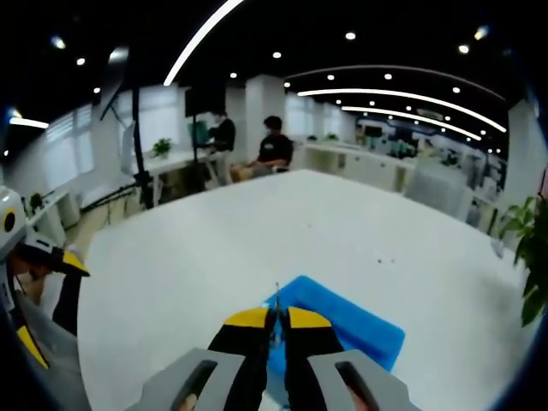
Prompt: What's the camera's distance to the surface at [355, 116]? Measure in feet. Number only.
Response: 17.1

Prompt: How far is the surface at [326, 74] from me, looking through this camera? Measure in feet. Number only.
Response: 10.3

Prompt: Work out how far the surface at [140, 333] is from the surface at [355, 116]. Measure in feet. Number only.
Response: 22.7

Prompt: Relative to the surface at [329, 182], how far back does the surface at [339, 122] sit? Measure in feet. Number only.
Response: 14.4

Prompt: I want to know how far the surface at [259, 104] is from the camera. Measure in feet. Number only.
Response: 10.7

Prompt: distance camera the surface at [239, 80]
Measure in feet. Number only.
Response: 11.7

Prompt: What depth would a depth sensor at the camera report for the surface at [140, 333]? Measure in feet. Number only.
Response: 0.6

Prompt: What's the distance between the surface at [339, 122] and the surface at [259, 104]? Measure in feet. Number only.
Response: 10.7

